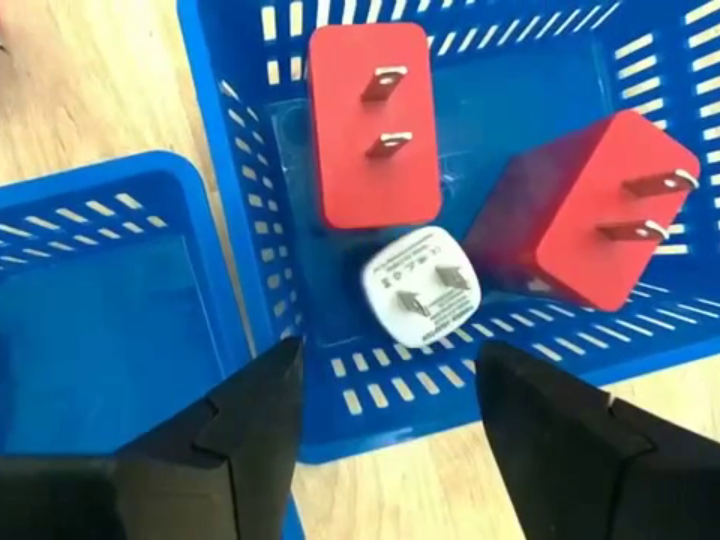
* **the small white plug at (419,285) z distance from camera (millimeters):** 127
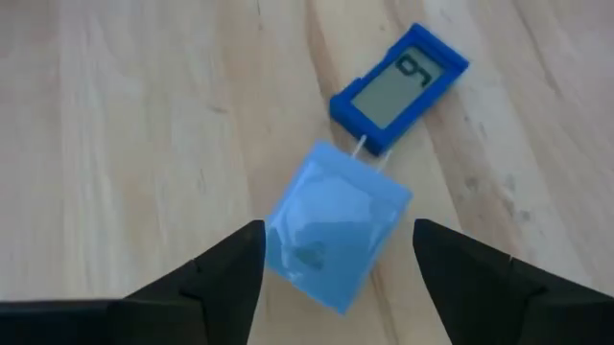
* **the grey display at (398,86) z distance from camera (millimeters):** 150
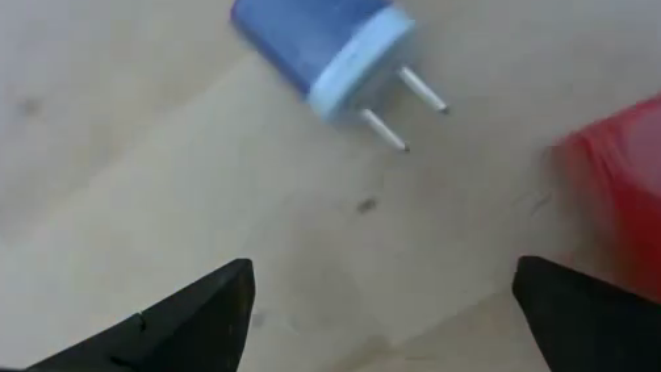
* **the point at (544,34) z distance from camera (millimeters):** 105
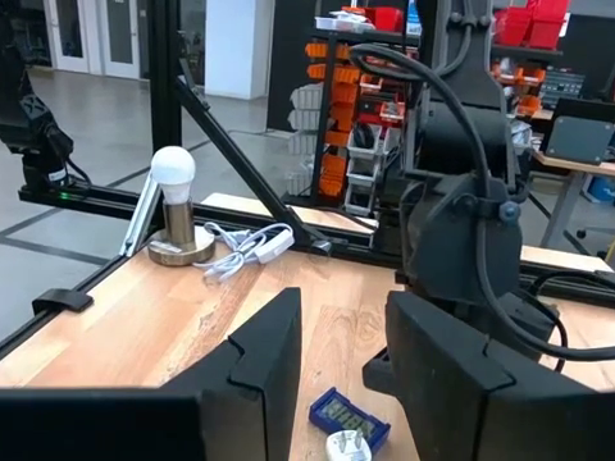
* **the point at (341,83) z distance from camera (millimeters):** 2603
